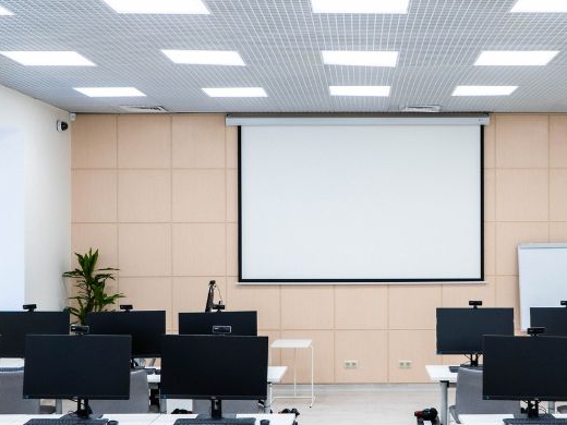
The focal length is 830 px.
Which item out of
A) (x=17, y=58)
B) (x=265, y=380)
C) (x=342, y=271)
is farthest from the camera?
(x=342, y=271)

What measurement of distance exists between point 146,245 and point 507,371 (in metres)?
6.31

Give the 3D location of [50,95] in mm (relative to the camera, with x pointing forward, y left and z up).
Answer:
(9220, 2462, 1245)

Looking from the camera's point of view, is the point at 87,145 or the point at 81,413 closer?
the point at 81,413

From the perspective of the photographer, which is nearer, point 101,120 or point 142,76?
point 142,76

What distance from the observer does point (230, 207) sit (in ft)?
34.3

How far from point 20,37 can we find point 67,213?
4.32 meters

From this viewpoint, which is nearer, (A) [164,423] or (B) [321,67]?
(A) [164,423]

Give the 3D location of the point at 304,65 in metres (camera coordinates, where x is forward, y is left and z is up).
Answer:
(7.27, -0.19, 1.27)

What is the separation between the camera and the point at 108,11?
5563 millimetres

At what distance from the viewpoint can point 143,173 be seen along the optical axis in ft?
34.6

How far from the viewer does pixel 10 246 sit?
9.12 metres

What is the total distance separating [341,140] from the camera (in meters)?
10.3

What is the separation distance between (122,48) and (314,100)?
121 inches

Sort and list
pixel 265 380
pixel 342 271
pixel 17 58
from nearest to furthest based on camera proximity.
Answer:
1. pixel 265 380
2. pixel 17 58
3. pixel 342 271

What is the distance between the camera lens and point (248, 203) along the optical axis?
10.4 meters

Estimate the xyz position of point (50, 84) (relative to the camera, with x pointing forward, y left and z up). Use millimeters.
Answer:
(8509, 2271, 1256)

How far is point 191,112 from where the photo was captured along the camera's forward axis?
10.4 m

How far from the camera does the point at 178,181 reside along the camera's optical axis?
34.5 feet

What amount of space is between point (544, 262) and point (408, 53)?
4323 mm

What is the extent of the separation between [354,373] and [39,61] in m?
5.25

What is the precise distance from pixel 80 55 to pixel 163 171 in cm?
362

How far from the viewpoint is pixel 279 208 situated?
10.4 meters
